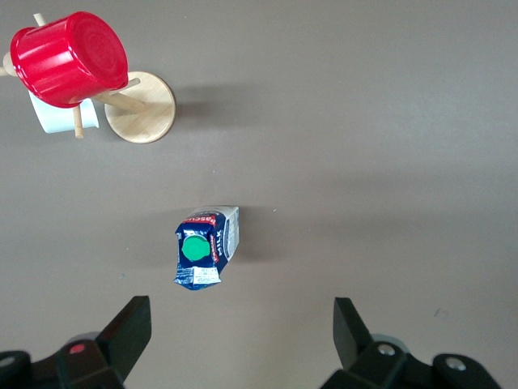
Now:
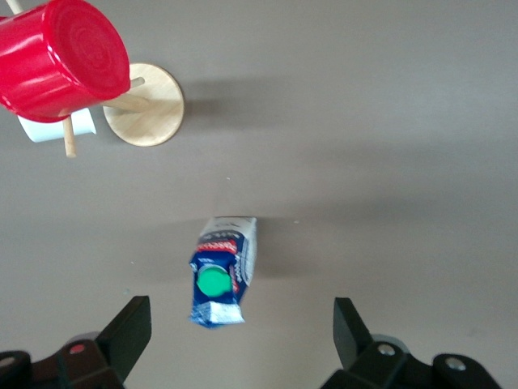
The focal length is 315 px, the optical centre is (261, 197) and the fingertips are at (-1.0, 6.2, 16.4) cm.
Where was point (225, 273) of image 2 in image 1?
[206, 241]
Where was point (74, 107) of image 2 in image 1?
[85, 94]
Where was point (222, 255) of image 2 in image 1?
[204, 227]
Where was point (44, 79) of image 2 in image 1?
[64, 71]
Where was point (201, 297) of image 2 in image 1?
[184, 261]
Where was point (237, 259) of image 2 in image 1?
[218, 236]
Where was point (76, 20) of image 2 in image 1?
[89, 28]
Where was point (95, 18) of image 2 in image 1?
[103, 27]
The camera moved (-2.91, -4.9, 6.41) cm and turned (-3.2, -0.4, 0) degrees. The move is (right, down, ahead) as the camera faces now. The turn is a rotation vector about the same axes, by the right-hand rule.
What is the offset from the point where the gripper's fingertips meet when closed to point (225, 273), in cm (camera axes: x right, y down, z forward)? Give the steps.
Same point in image 1: (206, 241)
Lens distortion: small
Corrected for the turn = (206, 241) rotated by (3.2, 0.4, 0) degrees = (209, 223)
Parallax in y = 223 - 273 = -50 px
Pixels from centre = 223 - 197 = 26 px
Depth = (focal length × move down - pixels from centre × move ahead) / parallax = (315 × (-4.9) - 26 × 6.41) / (-50) = (-1543.5 - 166.66) / (-50) = -1710.16 / (-50) = 34.2 cm
Right of the camera = (x - centre x) × depth / focal length = (225 - 261) × 34.2 / 315 = -3.9 cm
Down from the camera = (y - centre y) × depth / focal length = (273 - 197) × 34.2 / 315 = 8.3 cm
Offset = (right, down, depth) - fingertips = (-3.9, 8.3, 34.2) - (-1.0, 6.2, 16.4) = (-2.9, 2.1, 17.8) cm
Would the fingertips close on that exact spot? no
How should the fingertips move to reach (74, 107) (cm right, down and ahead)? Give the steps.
Same point in image 1: (85, 94)
Lens distortion: small
Corrected for the turn = (85, 94) rotated by (3.2, 0.4, 0) degrees = (84, 75)
Parallax in y = 75 - 107 = -32 px
Pixels from centre = 75 - 197 = -122 px
Depth = (focal length × move down - pixels from centre × move ahead) / parallax = (315 × (-4.9) - (-122) × 6.41) / (-32) = (-1543.5 - (-782.02)) / (-32) = -761.48 / (-32) = 23.8 cm
Right of the camera ≈ -14.4 cm
Down from the camera ≈ -6.9 cm
Offset = (right, down, depth) - fingertips = (-14.4, -6.9, 23.8) - (-1.0, 6.2, 16.4) = (-13.4, -13.1, 7.4) cm
Would the fingertips close on that exact spot? no
